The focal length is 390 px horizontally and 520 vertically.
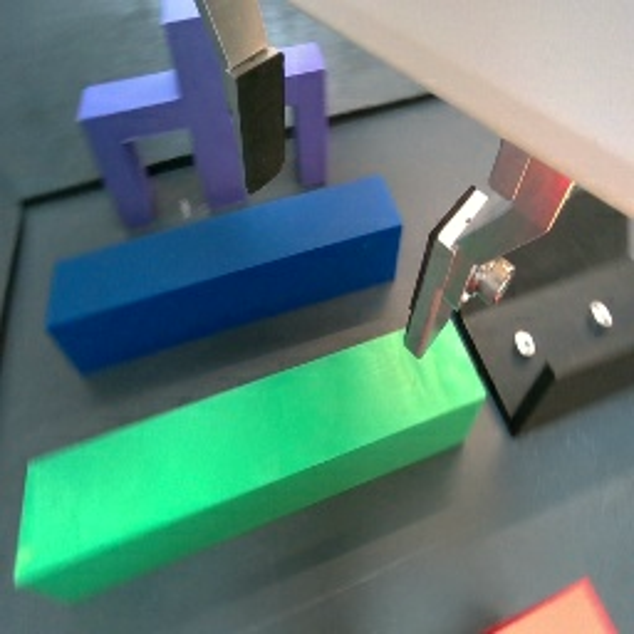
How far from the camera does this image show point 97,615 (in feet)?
0.56

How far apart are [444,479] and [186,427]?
0.12m

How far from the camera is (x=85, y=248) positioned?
278mm

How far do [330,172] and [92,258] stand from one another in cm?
17.5

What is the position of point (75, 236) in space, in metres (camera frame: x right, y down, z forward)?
(-0.173, -0.046, 0.284)

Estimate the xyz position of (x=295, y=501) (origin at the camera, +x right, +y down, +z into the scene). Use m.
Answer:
(-0.006, 0.064, 0.181)

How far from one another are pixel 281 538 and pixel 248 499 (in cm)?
3.2

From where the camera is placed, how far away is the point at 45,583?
0.502 feet

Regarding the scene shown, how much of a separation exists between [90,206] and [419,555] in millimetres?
292

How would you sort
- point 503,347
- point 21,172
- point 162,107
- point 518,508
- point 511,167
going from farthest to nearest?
point 21,172, point 162,107, point 503,347, point 518,508, point 511,167

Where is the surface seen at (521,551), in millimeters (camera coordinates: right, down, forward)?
(97, 79, 176)

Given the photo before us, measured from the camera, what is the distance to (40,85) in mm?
287

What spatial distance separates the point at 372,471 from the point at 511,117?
148 millimetres

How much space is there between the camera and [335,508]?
18.8 cm

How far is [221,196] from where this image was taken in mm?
287

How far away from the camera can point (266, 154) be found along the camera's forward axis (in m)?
0.18

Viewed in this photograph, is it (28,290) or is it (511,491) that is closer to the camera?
(511,491)

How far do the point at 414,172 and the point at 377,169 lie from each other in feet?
0.09

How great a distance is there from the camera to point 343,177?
0.989ft

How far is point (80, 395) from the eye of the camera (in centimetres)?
22.3

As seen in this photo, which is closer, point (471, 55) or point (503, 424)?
point (471, 55)

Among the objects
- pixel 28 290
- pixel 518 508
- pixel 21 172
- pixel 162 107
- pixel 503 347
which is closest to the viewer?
pixel 518 508
